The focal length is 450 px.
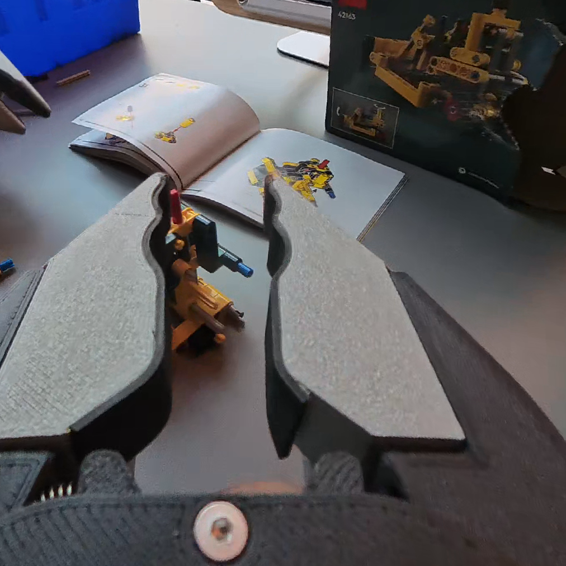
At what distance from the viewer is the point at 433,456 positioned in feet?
0.227

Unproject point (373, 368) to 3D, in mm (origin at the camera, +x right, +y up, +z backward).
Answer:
(14, -13, -79)

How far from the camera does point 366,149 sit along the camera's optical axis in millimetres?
338

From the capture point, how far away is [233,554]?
5.5cm

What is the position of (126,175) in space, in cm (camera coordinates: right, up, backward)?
(-11.6, 8.0, -30.7)

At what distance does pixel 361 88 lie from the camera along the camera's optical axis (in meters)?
0.307

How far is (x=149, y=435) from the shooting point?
0.076 m

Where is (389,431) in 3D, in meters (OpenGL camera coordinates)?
(0.014, -0.020, -0.071)

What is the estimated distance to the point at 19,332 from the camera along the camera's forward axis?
0.075 metres

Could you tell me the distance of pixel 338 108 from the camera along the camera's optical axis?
0.332 meters

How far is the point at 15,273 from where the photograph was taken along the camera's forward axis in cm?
24.1

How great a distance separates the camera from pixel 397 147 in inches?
12.70
